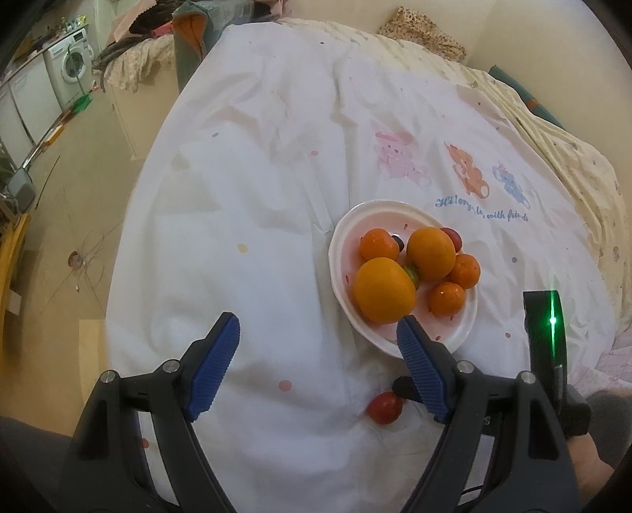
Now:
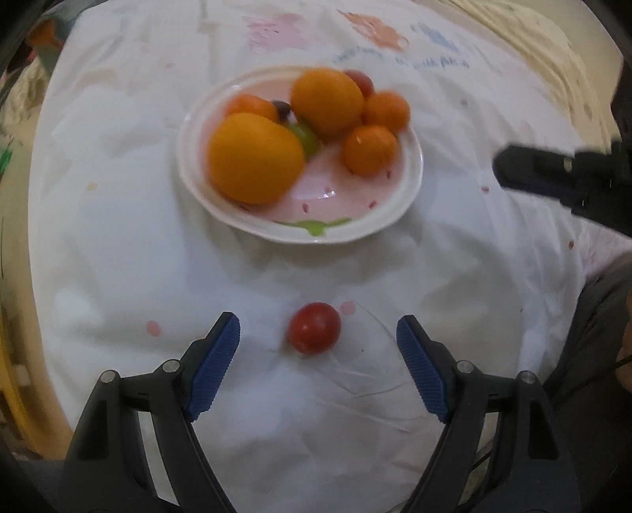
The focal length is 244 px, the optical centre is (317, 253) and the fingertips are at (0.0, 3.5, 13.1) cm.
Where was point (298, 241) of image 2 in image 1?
[392, 354]
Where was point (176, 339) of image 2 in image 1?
[300, 397]
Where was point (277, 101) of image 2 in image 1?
[396, 236]
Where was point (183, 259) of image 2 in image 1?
[318, 344]
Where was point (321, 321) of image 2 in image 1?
[394, 404]
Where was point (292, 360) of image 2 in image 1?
[365, 424]
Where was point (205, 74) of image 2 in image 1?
[345, 182]
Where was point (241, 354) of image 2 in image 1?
[337, 415]
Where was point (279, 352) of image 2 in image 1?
[359, 418]
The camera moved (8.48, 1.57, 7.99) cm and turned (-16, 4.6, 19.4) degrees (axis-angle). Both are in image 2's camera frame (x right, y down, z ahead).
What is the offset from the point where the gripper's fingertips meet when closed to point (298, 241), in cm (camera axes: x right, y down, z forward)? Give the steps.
Match in image 1: (392, 354)
Lens distortion: too large to triangulate
Depth ≈ 13.7 cm
Right of the camera = (x − centre x) × depth / focal length = (298 − 317) × 13.7 / 244 = -1.1 cm
Down from the camera = (y − centre y) × depth / focal length = (241 − 253) × 13.7 / 244 = -0.7 cm
Offset = (right, down, depth) − fingertips = (-1.1, -0.7, 13.7) − (0.0, 3.5, 13.1) = (-1.1, -4.2, 0.6) cm
Between the fingers? no
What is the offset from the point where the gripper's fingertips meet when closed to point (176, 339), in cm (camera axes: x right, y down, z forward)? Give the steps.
Match in image 1: (300, 397)
Lens distortion: too large to triangulate
Depth ≈ 12.2 cm
Right of the camera ≈ -8.4 cm
Down from the camera ≈ 5.2 cm
Offset = (right, down, depth) − fingertips = (-8.4, 5.2, 12.2) − (0.0, 3.5, 13.1) = (-8.4, 1.7, -0.9) cm
Between the fingers? no
